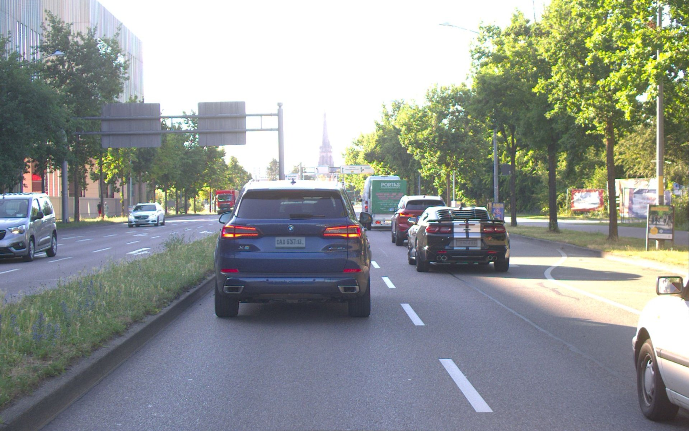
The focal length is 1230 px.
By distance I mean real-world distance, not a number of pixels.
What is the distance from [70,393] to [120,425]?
68 cm

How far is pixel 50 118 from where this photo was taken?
214ft

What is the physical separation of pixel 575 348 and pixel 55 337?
5.35 m

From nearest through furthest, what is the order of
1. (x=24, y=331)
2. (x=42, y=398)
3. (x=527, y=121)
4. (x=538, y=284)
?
1. (x=42, y=398)
2. (x=24, y=331)
3. (x=538, y=284)
4. (x=527, y=121)

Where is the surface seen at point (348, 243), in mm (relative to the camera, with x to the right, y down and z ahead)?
(75, 373, 14364)

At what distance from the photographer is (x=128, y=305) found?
46.8 ft

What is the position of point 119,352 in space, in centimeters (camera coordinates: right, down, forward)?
(-199, 125, 1100)

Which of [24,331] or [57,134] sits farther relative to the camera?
[57,134]

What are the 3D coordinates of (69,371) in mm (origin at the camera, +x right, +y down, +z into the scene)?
(-2090, 1214, 9404)

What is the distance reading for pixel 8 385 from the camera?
27.1 ft

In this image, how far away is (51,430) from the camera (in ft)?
26.5

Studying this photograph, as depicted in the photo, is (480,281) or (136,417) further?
(480,281)

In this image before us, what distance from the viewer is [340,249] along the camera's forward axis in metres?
14.3

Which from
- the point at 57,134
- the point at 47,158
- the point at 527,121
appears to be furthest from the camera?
the point at 47,158

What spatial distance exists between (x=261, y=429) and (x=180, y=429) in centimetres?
55

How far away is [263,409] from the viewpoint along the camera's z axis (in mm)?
8986

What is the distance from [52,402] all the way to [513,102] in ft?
132

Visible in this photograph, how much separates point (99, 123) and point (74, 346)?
66.8m

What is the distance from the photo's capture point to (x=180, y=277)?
1904 cm

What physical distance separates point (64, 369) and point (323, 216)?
19.2ft

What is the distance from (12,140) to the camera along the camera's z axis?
210ft

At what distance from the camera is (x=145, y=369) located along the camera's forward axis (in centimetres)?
1107
